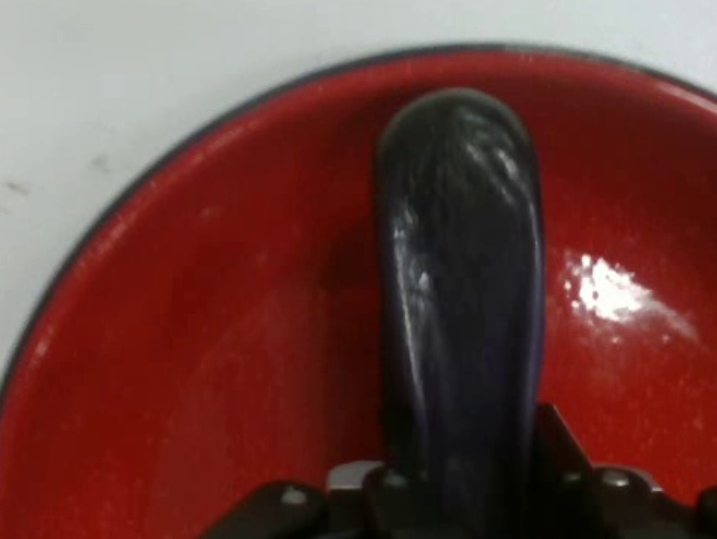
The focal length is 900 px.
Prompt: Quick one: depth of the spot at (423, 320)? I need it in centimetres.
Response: 16.4 cm.

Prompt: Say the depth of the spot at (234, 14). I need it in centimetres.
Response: 27.6 cm.

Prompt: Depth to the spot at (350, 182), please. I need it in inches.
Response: 9.8 in.

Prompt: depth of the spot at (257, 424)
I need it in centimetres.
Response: 24.8 cm.

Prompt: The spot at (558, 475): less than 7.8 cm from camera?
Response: No.

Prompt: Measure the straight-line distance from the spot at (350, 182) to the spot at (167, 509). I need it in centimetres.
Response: 10.2 cm.

